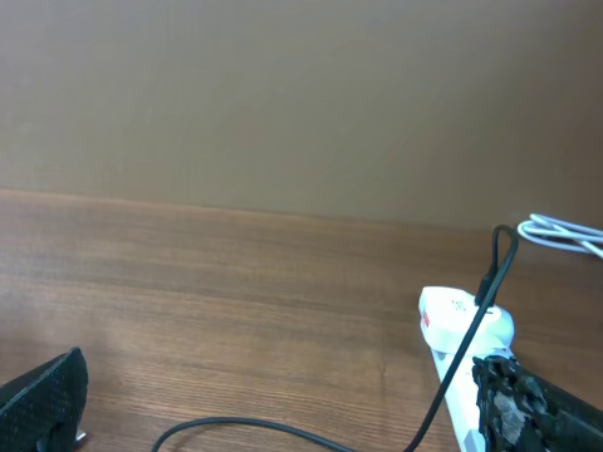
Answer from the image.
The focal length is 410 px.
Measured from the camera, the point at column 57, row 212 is 0.59 meters away.
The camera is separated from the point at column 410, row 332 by 0.41 meters.
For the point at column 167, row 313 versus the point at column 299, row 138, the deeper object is the point at column 299, row 138.
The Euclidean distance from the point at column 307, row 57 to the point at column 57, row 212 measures 0.43 meters.
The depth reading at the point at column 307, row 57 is 0.55 meters.
